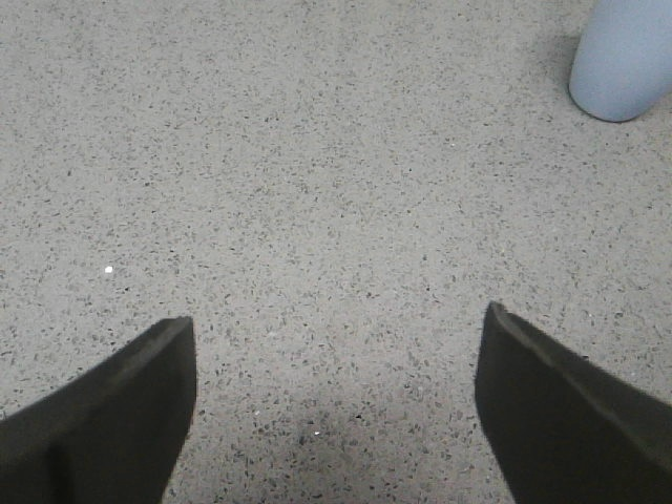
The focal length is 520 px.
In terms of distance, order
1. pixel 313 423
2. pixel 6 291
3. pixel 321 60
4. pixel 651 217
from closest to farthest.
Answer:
pixel 313 423
pixel 6 291
pixel 651 217
pixel 321 60

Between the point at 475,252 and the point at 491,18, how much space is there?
0.711 ft

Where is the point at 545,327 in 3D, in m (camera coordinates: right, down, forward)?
(0.112, 0.052, 0.281)

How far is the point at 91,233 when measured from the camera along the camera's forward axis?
296 millimetres

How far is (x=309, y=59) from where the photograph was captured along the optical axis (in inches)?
14.91

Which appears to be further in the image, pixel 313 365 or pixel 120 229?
pixel 120 229

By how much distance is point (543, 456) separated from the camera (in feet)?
0.296

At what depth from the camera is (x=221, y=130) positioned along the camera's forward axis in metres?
0.340

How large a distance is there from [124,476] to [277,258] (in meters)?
0.211

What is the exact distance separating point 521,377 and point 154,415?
0.069 meters

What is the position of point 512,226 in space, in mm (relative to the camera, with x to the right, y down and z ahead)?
(106, -3, 313)

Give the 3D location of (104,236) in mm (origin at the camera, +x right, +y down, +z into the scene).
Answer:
(-132, 3, 295)

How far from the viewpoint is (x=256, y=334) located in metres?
0.270

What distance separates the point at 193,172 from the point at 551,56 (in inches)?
10.96

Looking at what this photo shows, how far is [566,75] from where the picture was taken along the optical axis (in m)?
0.384

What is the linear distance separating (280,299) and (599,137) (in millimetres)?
243

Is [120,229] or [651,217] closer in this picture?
[120,229]

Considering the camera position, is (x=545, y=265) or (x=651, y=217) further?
(x=651, y=217)

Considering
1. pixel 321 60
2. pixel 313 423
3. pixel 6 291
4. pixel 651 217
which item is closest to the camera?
pixel 313 423

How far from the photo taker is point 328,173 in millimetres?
327

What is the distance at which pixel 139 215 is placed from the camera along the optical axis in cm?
30.3

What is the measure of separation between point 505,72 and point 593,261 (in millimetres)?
158

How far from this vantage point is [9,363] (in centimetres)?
25.6
